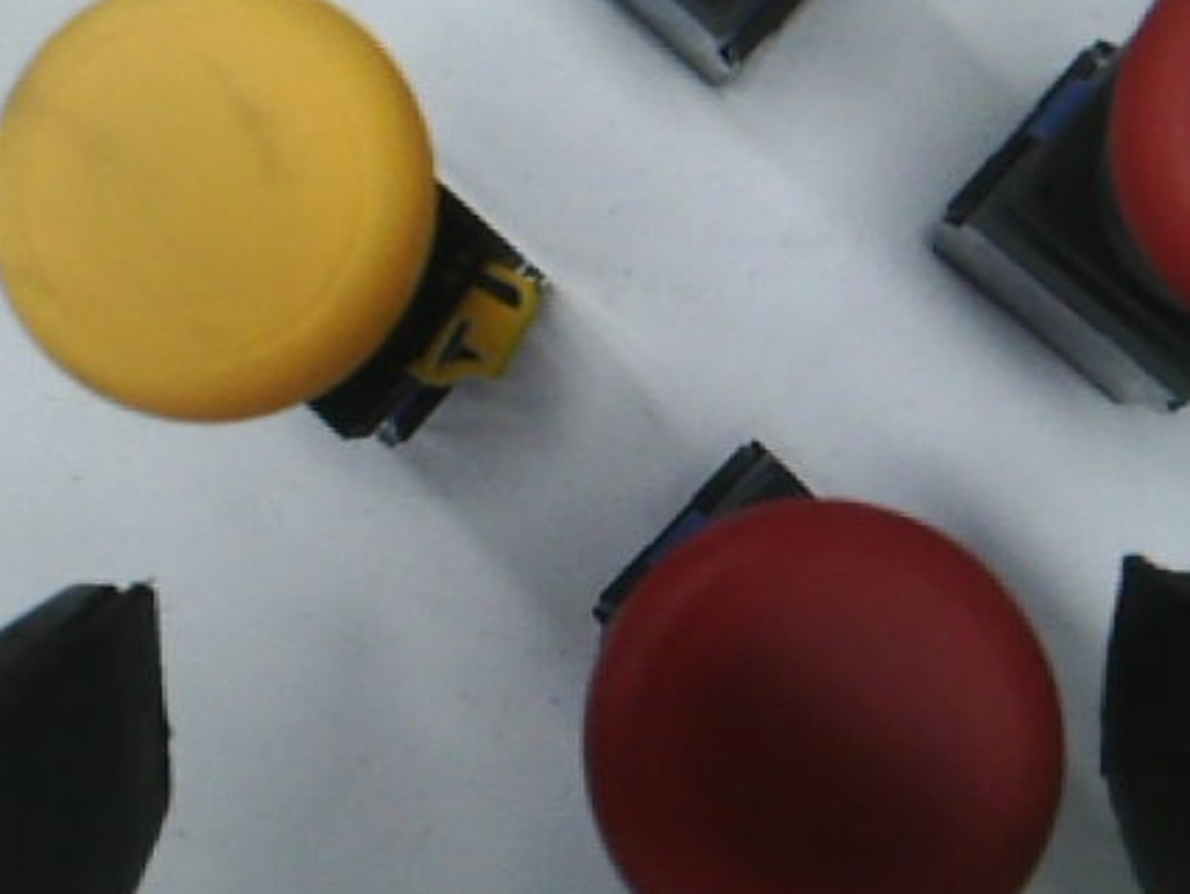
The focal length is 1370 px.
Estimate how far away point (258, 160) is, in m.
0.113
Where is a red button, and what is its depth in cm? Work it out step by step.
Location: (828, 752)
Edge pixels: (588, 745), (1062, 745)
Apparent span = 1062 - 588 = 474 px
Physical span: about 3.8 cm
Depth = focal length * physical span / apparent span = 1370 * 3.8 / 474 = 11.0 cm
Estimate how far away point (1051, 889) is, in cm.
17.9
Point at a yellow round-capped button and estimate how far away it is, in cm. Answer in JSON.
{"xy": [213, 194], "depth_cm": 11.3}
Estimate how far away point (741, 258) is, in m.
0.185
